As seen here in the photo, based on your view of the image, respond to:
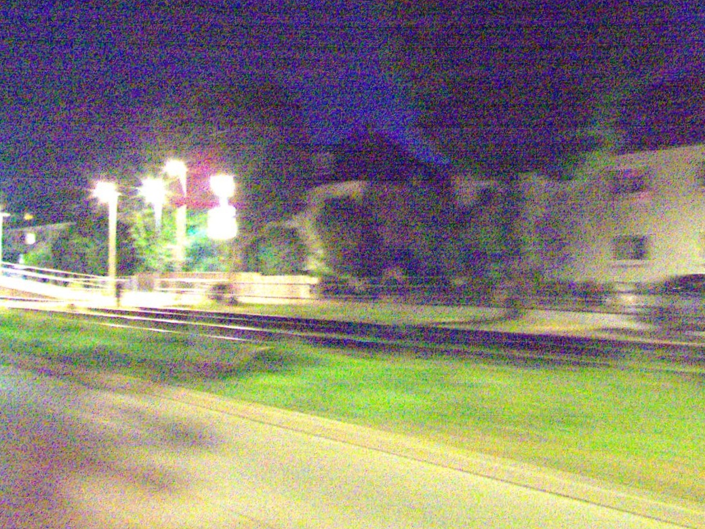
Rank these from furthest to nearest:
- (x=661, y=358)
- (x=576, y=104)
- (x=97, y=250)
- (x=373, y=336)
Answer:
1. (x=97, y=250)
2. (x=576, y=104)
3. (x=373, y=336)
4. (x=661, y=358)

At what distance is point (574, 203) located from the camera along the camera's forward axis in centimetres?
3056

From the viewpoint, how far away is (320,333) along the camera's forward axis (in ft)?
52.3

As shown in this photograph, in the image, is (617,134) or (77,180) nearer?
(617,134)

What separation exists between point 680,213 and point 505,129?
1300 cm

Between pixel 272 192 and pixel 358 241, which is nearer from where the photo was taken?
pixel 358 241

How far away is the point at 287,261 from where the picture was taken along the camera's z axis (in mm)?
36925

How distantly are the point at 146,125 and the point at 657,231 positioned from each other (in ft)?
86.4

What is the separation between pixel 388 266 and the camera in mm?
34719

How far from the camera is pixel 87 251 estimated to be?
48462mm

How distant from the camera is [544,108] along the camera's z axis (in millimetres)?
16610

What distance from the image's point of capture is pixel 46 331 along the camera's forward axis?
15122mm

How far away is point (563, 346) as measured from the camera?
11702 millimetres

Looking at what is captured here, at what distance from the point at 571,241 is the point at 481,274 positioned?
6203mm

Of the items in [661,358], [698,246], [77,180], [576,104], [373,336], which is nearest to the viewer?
[661,358]

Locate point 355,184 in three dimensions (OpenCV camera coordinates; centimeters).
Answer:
(26, -466, 4069)

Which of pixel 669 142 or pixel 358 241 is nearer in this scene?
pixel 669 142

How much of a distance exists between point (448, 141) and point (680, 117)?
1593 cm

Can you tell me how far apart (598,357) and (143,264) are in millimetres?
38107

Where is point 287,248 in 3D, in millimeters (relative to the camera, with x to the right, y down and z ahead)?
(-3409, -835, 37088)

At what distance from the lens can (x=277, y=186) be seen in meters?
41.1

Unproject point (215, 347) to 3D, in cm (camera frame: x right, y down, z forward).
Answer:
(-208, 124, 1076)

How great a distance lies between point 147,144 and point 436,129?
23.7m
